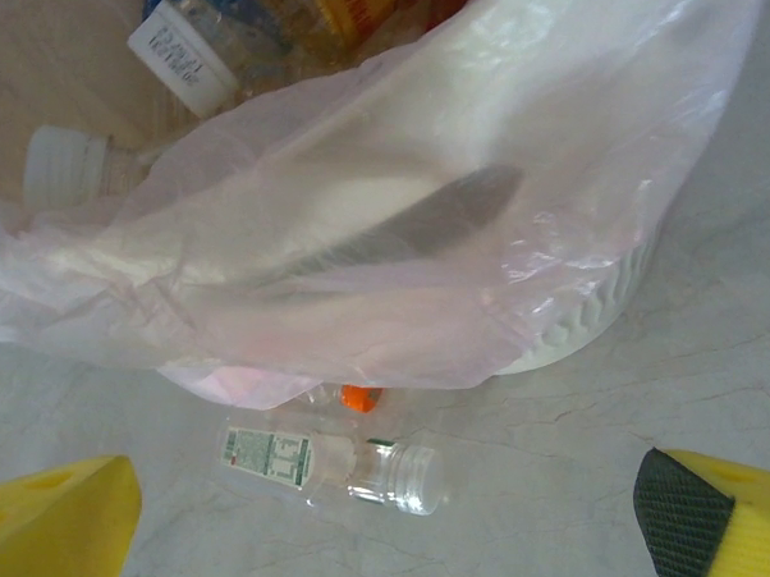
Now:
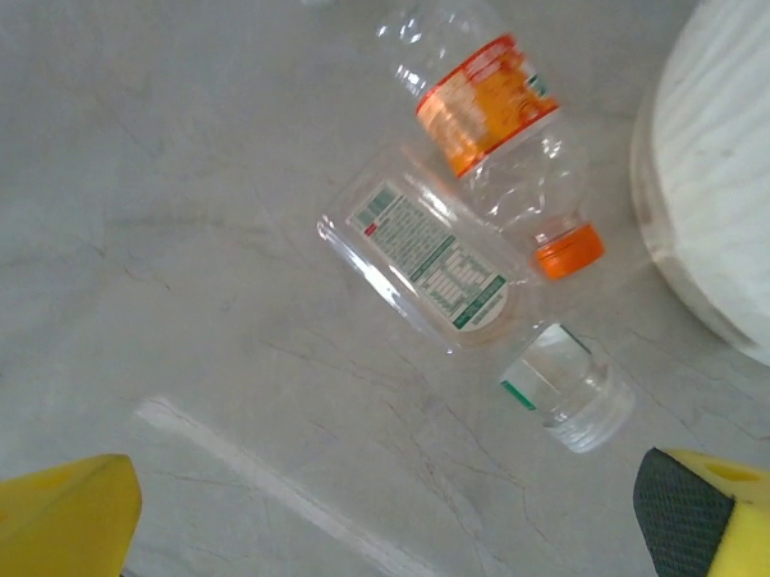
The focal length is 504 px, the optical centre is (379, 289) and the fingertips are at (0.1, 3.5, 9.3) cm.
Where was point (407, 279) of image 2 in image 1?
[264, 475]
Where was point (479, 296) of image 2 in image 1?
[299, 458]
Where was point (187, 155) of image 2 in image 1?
[161, 478]
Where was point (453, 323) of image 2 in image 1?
[296, 484]
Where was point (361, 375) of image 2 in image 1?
[309, 551]
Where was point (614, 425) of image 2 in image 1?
[421, 481]
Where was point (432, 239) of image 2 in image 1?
[263, 443]
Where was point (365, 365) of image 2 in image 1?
[308, 542]
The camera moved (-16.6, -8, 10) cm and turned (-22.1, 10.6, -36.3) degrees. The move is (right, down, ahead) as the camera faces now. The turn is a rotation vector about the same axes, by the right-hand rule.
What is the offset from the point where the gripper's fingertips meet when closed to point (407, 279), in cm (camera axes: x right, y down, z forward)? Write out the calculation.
In image 1: (264, 475)
Lens distortion: small
With the camera's turn undone = (264, 475) rotated by (22.1, -10.6, 36.3) degrees = (139, 154)
Disparity in x = 139 - 407 = -268 px
Pixels from centre = 139 - 379 = -240 px
Depth = (focal length × move right - pixels from centre × move ahead) / disparity = (504 × (-16.6) - (-240) × 10) / (-268) = (-8366.4 - (-2400)) / (-268) = -5966.4 / (-268) = 22.3 cm
Right of the camera = (x - centre x) × depth / focal length = (407 - 379) × 22.3 / 504 = 1.2 cm
Down from the camera = (y - centre y) × depth / focal length = (279 - 289) × 22.3 / 504 = -0.4 cm
From the fingertips = (right, down, depth) - fingertips = (1.2, -0.4, 22.3) - (0.1, 3.5, 9.3) = (1.1, -3.9, 13.0) cm
Between the fingers? no
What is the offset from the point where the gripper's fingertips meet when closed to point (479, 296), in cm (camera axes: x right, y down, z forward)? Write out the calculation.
In image 1: (299, 458)
Lens distortion: small
With the camera's turn undone = (299, 458) rotated by (22.1, -10.6, 36.3) degrees = (180, 162)
Disparity in x = 180 - 479 = -299 px
Pixels from centre = 180 - 379 = -199 px
Depth = (focal length × move right - pixels from centre × move ahead) / disparity = (504 × (-16.6) - (-199) × 10) / (-299) = (-8366.4 - (-1990)) / (-299) = -6376.4 / (-299) = 21.3 cm
Right of the camera = (x - centre x) × depth / focal length = (479 - 379) × 21.3 / 504 = 4.2 cm
Down from the camera = (y - centre y) × depth / focal length = (296 - 289) × 21.3 / 504 = 0.3 cm
From the fingertips = (right, down, depth) - fingertips = (4.2, 0.3, 21.3) - (0.1, 3.5, 9.3) = (4.1, -3.2, 12.0) cm
Between the fingers? no
